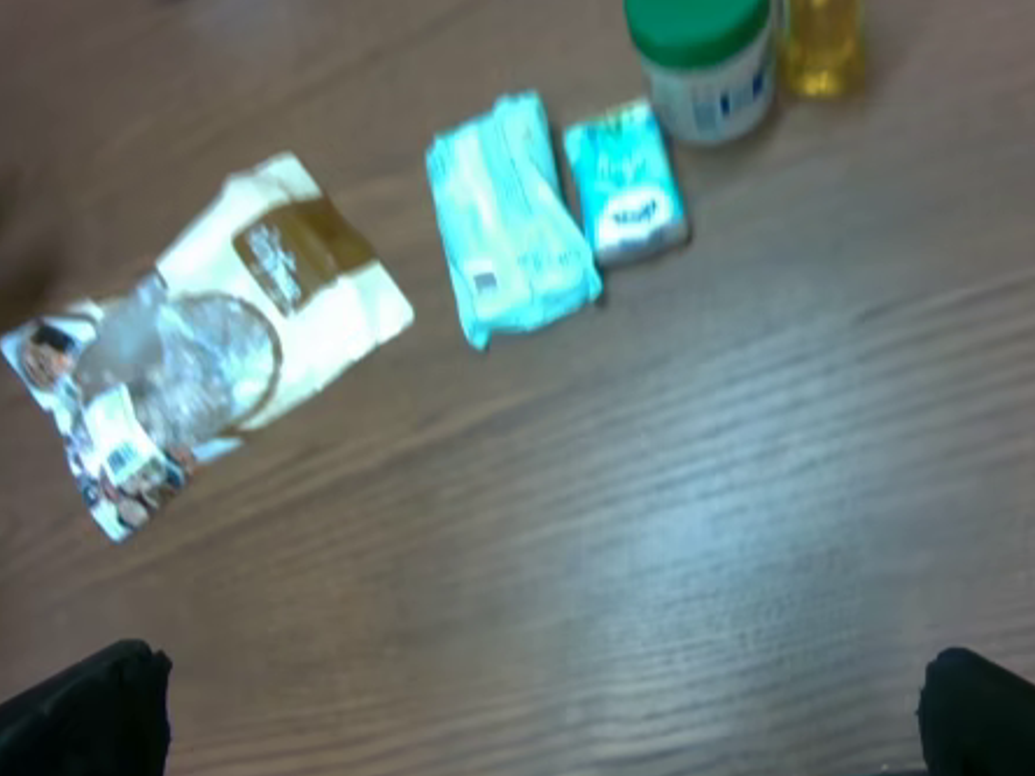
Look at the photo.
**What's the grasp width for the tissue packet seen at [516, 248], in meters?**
~0.070 meters

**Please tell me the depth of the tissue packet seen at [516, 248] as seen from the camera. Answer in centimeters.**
~40.2 centimeters

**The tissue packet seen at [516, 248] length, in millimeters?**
~122 millimeters

